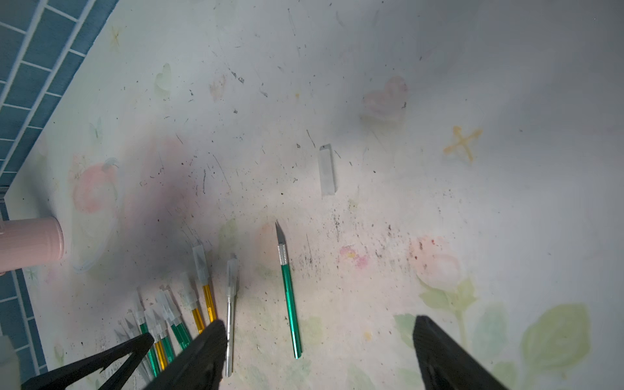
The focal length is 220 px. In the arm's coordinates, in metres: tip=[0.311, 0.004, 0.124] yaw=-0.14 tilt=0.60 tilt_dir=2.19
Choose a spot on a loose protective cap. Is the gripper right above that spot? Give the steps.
Loose protective cap: at (328, 170)
Going straight down, the gripper lands at: (370, 255)
Offset right in the image ~ -0.040 m
Offset up in the image ~ 0.074 m
Image right, in the arm's axes = (cos(yaw), sin(yaw)) = (cos(-0.14), sin(-0.14)) = (0.990, -0.140)
Image up, in the arm's axes = (-sin(yaw), cos(yaw)) = (0.140, 0.990)
Move = offset right * image right + offset up * image up = -0.040 * (0.990, -0.140) + 0.074 * (0.140, 0.990) = (-0.029, 0.079) m
Target = tip + move = (0.311, 0.004) + (-0.029, 0.079) = (0.282, 0.083) m
Distance to move = sqrt((-0.029)**2 + 0.079**2) = 0.084 m
Lined up (within 0.02 m)? 0.084 >= 0.02, so no
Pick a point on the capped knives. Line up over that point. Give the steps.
Capped knives: at (209, 305)
Going straight down, the gripper lands at: (370, 255)
Offset right in the image ~ -0.206 m
Offset up in the image ~ -0.084 m
Image right, in the arm's axes = (cos(yaw), sin(yaw)) = (cos(-0.14), sin(-0.14)) = (0.990, -0.140)
Image up, in the arm's axes = (-sin(yaw), cos(yaw)) = (0.140, 0.990)
Move = offset right * image right + offset up * image up = -0.206 * (0.990, -0.140) + (-0.084) * (0.140, 0.990) = (-0.216, -0.054) m
Target = tip + move = (0.311, 0.004) + (-0.216, -0.054) = (0.095, -0.050) m
Distance to move = sqrt((-0.216)**2 + (-0.054)**2) = 0.223 m
Lined up before the move (within 0.02 m)? 0.223 >= 0.02, so no
